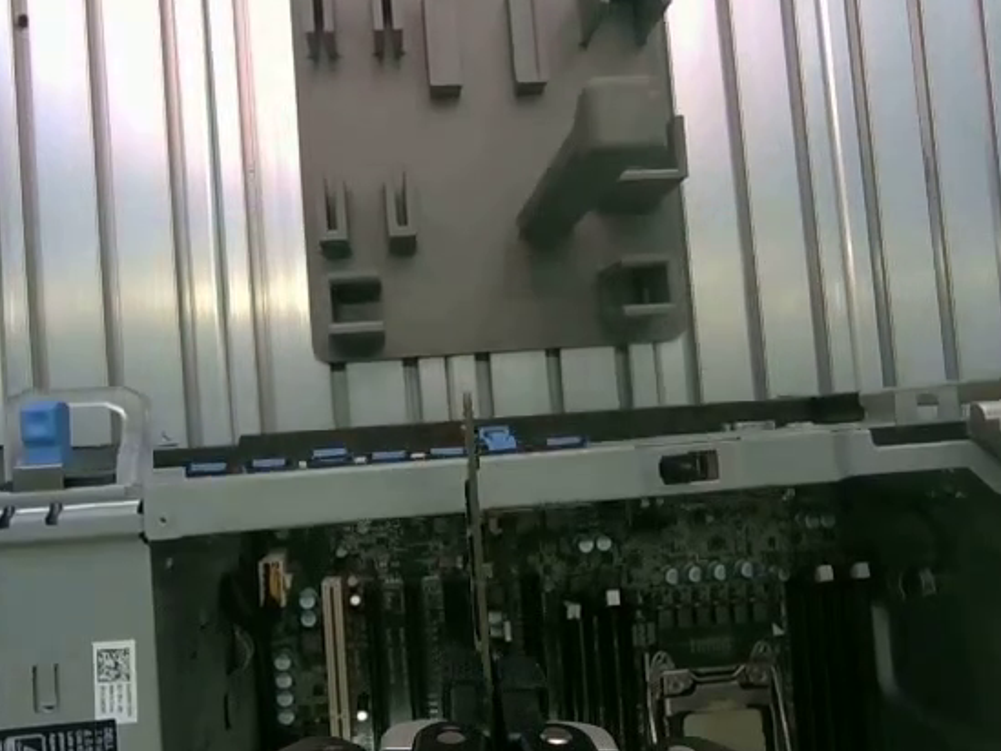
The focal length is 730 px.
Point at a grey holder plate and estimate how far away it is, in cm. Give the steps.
Location: (491, 135)
Opposite edges: (301, 167), (681, 144)
Apparent size = sqrt((681 - 301)^2 + (167 - 144)^2) = 381 px
Physical size ≈ 20.2 cm
Depth = focal length * physical size / apparent size = 730 * 20.2 / 381 = 38.7 cm
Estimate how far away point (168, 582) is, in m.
0.242
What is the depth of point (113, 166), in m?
0.391
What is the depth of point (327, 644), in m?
0.357
